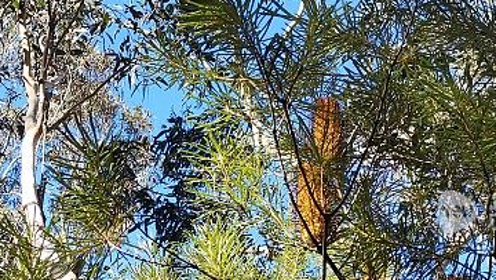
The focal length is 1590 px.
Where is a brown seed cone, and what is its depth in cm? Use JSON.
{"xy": [316, 204], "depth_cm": 211.9}
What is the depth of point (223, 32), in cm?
208.3
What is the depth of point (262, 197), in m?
2.51
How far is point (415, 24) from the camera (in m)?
2.18
